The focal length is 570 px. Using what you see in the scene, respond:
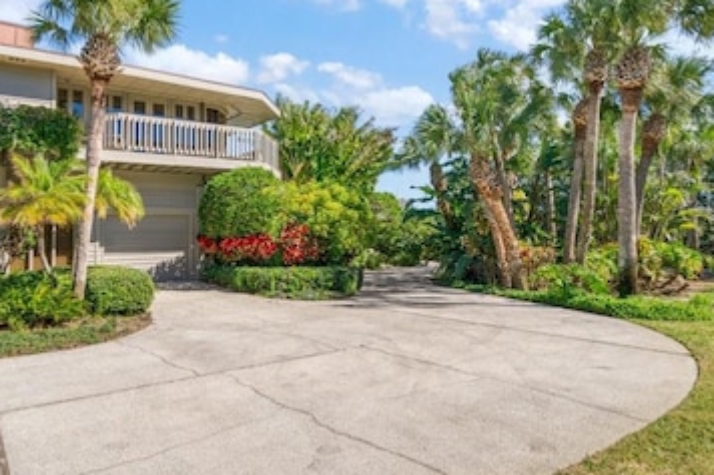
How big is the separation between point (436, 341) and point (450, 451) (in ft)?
15.3

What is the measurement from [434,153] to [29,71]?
1154 centimetres

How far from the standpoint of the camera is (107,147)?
14.2 meters

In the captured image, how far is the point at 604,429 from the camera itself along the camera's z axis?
599cm

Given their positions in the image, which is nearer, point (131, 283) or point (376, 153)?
point (131, 283)

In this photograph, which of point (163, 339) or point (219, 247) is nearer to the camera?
point (163, 339)

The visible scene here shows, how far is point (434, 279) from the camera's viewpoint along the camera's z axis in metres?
20.0

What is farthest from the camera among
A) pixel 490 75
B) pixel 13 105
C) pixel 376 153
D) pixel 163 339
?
pixel 376 153

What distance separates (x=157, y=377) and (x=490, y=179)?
11541mm

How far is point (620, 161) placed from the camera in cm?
1444

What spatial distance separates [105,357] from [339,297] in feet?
26.5

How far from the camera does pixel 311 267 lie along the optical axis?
16.1m

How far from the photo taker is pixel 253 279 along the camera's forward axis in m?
15.2

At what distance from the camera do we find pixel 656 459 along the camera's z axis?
530cm

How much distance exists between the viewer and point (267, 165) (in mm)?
17938

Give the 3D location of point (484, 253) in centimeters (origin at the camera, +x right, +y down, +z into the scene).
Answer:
(380, 44, 1828)

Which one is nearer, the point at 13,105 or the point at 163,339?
the point at 163,339

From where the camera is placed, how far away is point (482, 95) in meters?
16.6

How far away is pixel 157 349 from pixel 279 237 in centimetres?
739

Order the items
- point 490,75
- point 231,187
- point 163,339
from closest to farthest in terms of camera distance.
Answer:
point 163,339 < point 231,187 < point 490,75

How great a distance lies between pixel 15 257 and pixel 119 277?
3.96m

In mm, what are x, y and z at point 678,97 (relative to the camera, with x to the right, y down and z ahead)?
(9151, -4127, 17515)

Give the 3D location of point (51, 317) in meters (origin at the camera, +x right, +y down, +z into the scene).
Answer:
(-5.58, 1.45, 9.79)
